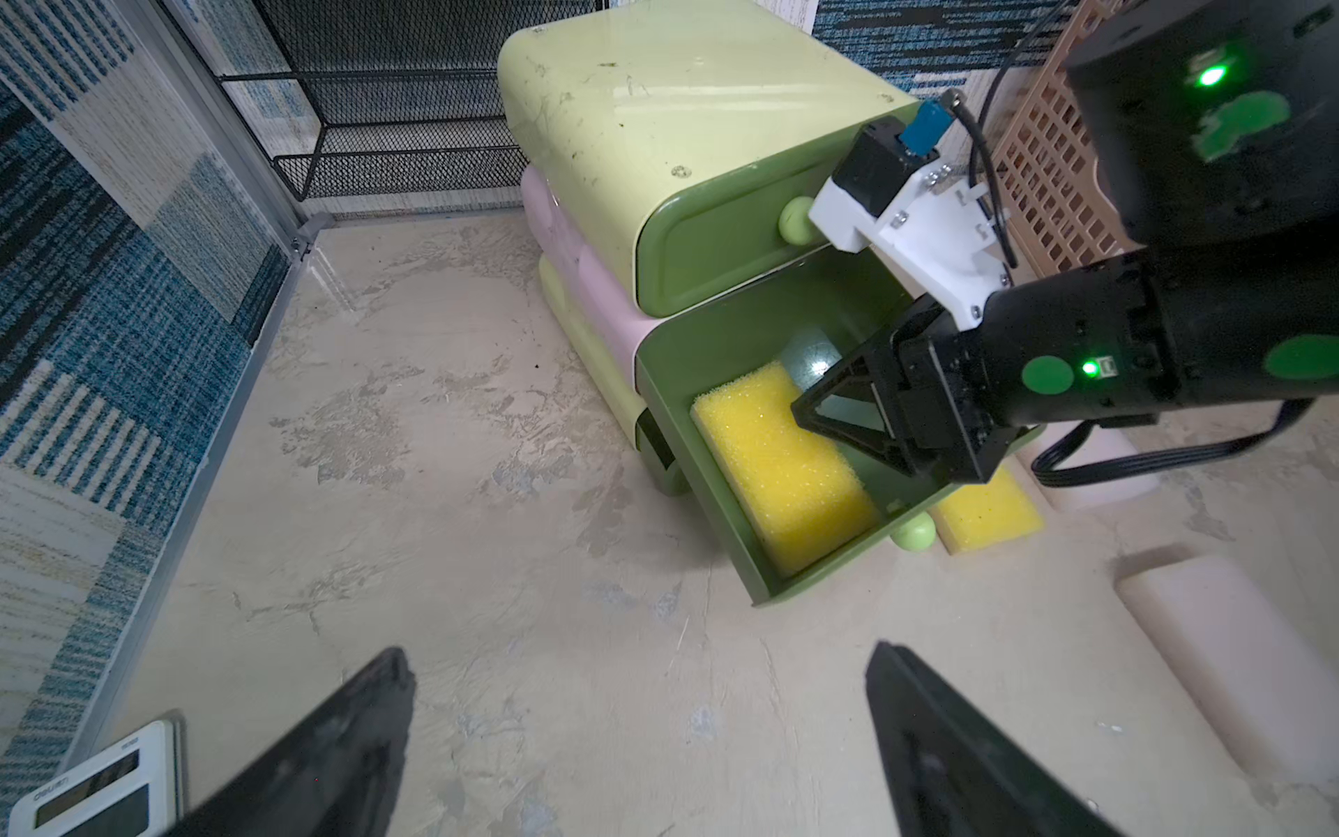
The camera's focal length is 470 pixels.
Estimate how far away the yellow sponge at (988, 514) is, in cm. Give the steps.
Actual size ≈ 7.1 cm
Opposite edges: (941, 539), (1025, 495)
Size in pixels = sqrt((1025 - 941)^2 + (539 - 495)^2) = 95 px
Distance = focal length * actual size / size in pixels = 470 * 7.1 / 95 = 35.1 cm
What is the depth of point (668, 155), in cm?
22.3
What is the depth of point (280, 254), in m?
0.561
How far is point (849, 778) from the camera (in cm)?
27.9
